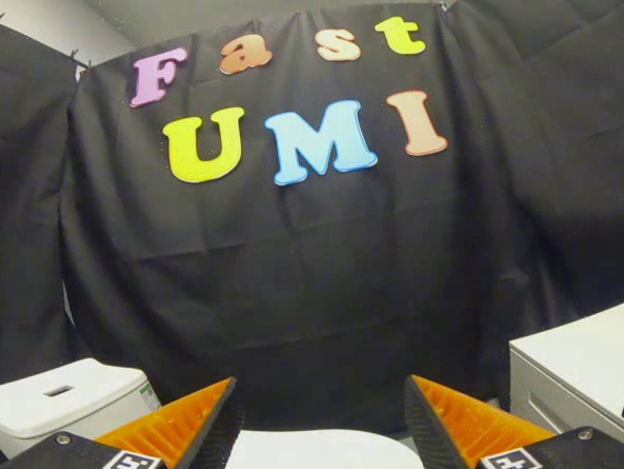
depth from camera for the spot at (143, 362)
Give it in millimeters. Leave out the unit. 1096
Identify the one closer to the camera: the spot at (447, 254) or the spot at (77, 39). spot at (447, 254)
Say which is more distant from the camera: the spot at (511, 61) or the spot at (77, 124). spot at (77, 124)
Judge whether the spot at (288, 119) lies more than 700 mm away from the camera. Yes
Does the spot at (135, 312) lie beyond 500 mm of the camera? Yes
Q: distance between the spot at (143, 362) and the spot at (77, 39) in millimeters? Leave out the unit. 2319
